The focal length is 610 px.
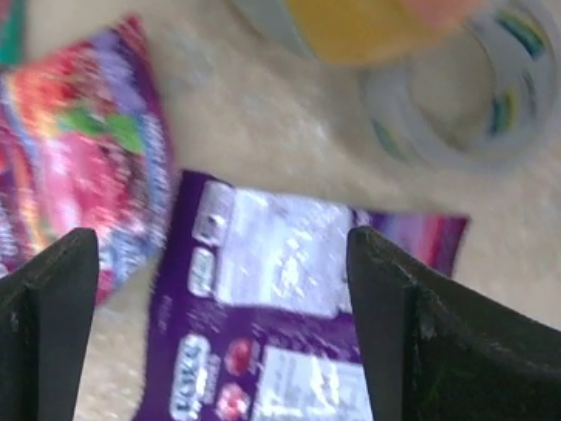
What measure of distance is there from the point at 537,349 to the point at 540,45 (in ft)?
0.886

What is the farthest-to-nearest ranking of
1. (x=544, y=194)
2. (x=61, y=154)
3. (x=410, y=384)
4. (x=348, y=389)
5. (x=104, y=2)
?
(x=544, y=194), (x=348, y=389), (x=104, y=2), (x=61, y=154), (x=410, y=384)

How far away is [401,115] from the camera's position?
293mm

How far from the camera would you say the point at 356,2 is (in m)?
0.177

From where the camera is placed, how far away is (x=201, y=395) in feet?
0.998

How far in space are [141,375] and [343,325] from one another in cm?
10.8

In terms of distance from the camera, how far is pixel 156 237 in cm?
27.0

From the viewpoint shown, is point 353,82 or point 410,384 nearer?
point 410,384

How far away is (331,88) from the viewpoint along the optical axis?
0.328 metres

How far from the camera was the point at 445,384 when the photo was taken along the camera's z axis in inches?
3.44

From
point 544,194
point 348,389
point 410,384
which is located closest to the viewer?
point 410,384

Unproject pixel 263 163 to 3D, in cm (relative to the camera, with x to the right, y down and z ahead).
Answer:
(-0.9, -2.5, 32.2)

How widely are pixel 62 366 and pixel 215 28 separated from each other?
229 millimetres

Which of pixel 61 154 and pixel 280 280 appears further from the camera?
pixel 280 280

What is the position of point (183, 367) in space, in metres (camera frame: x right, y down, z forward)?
(-0.048, 0.077, 0.299)

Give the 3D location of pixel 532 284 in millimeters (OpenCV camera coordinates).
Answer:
(148, 43, 374)

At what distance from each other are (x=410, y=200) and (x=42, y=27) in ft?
0.708

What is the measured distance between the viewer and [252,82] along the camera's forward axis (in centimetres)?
31.6

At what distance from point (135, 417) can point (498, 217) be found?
0.231 metres

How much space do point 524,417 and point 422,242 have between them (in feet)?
0.861

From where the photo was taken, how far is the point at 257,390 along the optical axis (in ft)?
1.012

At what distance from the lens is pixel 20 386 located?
0.300 ft
